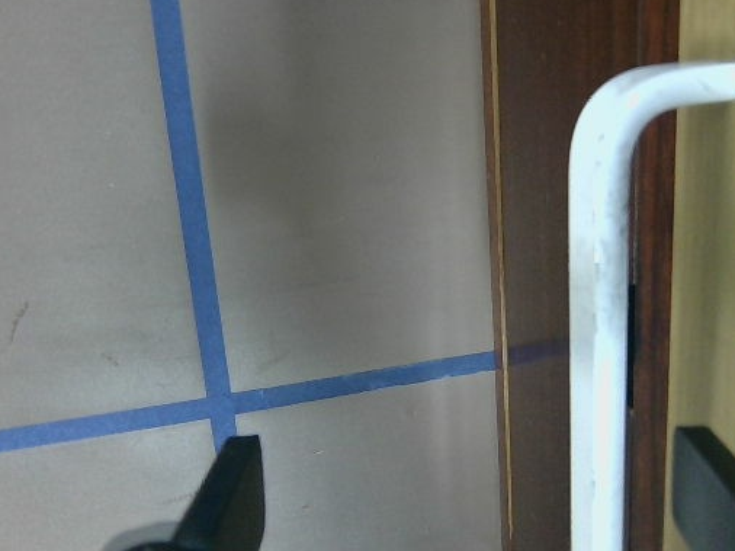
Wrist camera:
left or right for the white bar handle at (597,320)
right
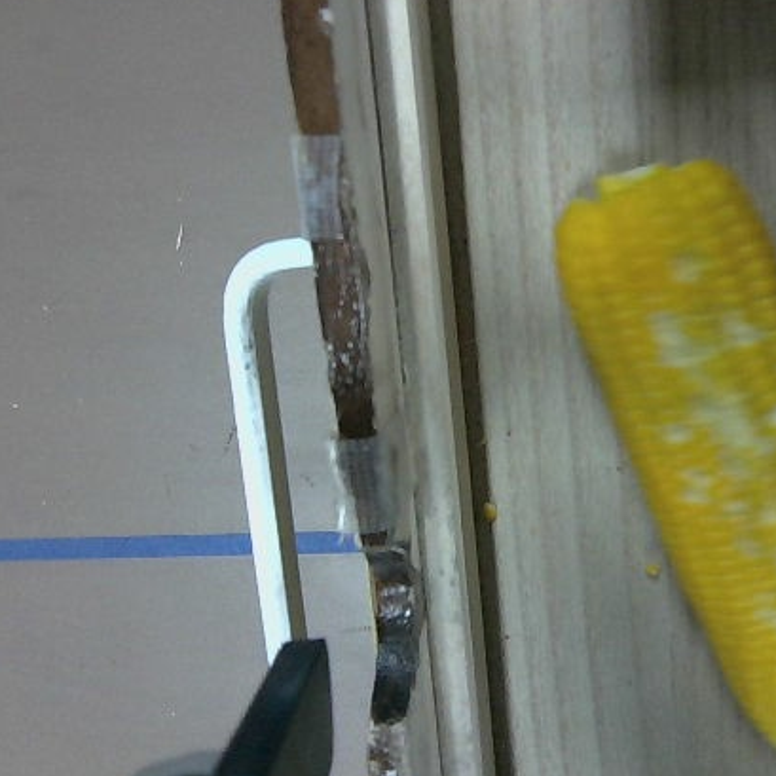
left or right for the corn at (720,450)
right
